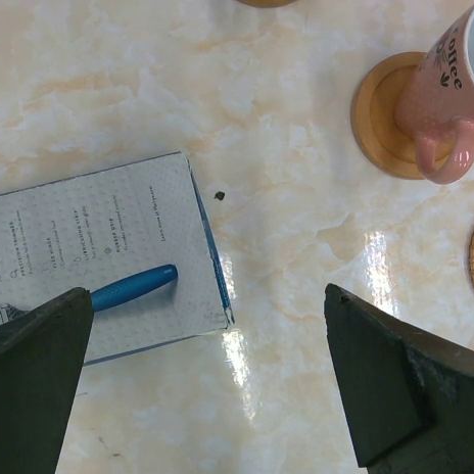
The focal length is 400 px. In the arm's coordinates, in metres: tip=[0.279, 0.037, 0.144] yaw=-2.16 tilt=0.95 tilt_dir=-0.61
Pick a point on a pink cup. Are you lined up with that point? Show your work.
Pink cup: pixel (465, 94)
Spot straight below the gripper: (204, 290)
Error right in the picture: about 0.131 m
Error up in the picture: about 0.098 m
Picture right, in the arm's axes = (cos(yaw), sin(yaw)) = (cos(-2.16), sin(-2.16)) = (-0.556, -0.831)
Picture up, in the arm's axes = (-sin(yaw), cos(yaw)) = (0.831, -0.556)
Move = error right * picture right + error up * picture up = 0.131 * (-0.556, -0.831) + 0.098 * (0.831, -0.556) = (0.009, -0.163) m
Target = tip + move = (0.279, 0.037) + (0.009, -0.163) = (0.288, -0.126) m
Distance to move = sqrt(0.009^2 + (-0.163)^2) = 0.163 m
Lined up (within 0.02 m)? 0.163 >= 0.02, so no
